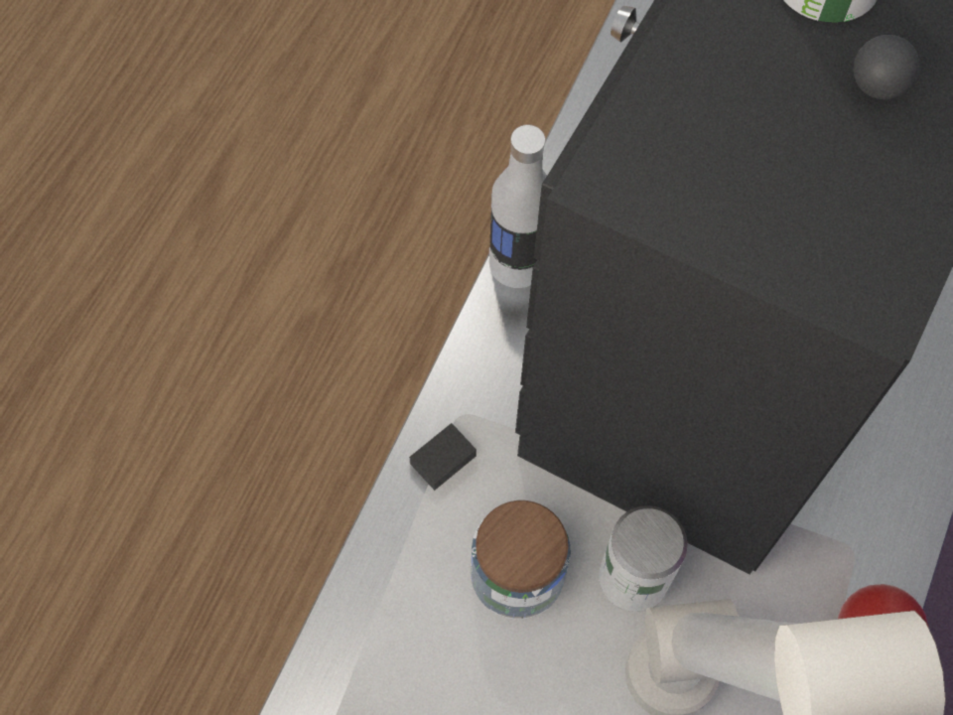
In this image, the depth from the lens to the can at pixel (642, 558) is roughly 117 cm.
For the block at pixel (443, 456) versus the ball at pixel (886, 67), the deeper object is the block.
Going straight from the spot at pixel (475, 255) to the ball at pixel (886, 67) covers 147 cm.
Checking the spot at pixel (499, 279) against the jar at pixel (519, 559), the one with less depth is the jar at pixel (519, 559).
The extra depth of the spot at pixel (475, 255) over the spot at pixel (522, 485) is 101 cm.
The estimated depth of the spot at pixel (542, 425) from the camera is 124 cm.
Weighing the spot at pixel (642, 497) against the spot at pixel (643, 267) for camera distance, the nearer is the spot at pixel (643, 267).
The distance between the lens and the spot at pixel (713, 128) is 92 cm.
